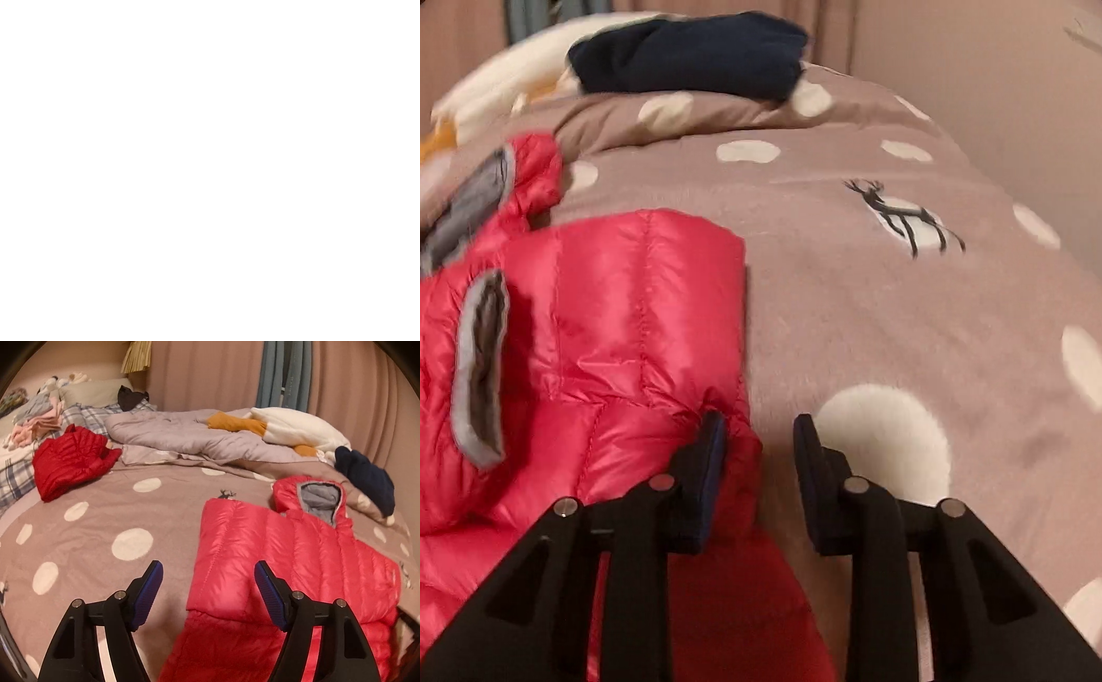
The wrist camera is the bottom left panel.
### What's the depth to the dotted brown bed cover @ <105, 524>?
1) 255mm 2) 410mm 3) 159mm 4) 99mm
1

### I want to know how far the grey duvet @ <184, 438> is from the camera.
1) 537mm 2) 1098mm
1

### Estimate the distance from the camera to the spot at pixel <310, 417>.
1) 493mm 2) 290mm
1

### Work out how far the spot at pixel <177, 507> is from the camera's viewpoint.
1) 172mm 2) 311mm
2

### Of the two, the spot at pixel <237, 649> and the spot at pixel <236, 455>, which is closest to the camera?
1) the spot at pixel <237, 649> 2) the spot at pixel <236, 455>
1

### What's the camera's distance to the spot at pixel <213, 459>?
1) 473mm 2) 281mm
1

### Say the depth of the spot at pixel <151, 467>.
1) 212mm 2) 439mm
2

### i need the depth for the spot at pixel <226, 385>
1) 436mm 2) 933mm 3) 204mm
2

